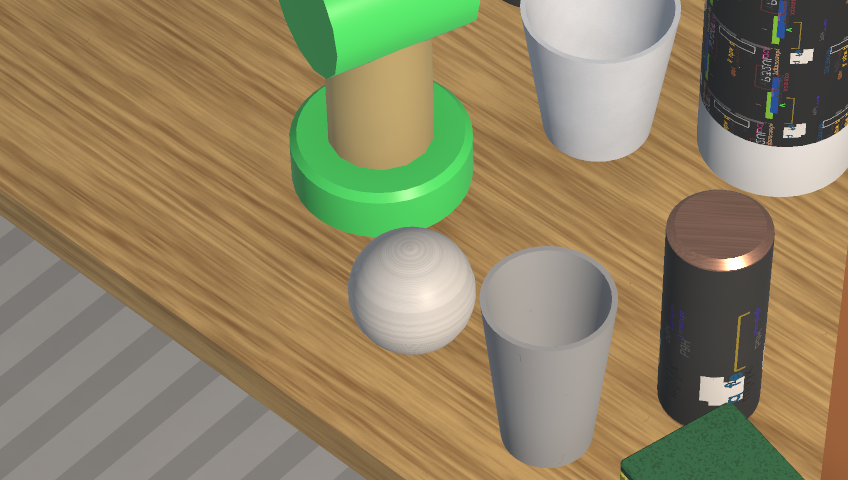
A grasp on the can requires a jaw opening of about 0.05m.
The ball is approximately 0.07m in width.
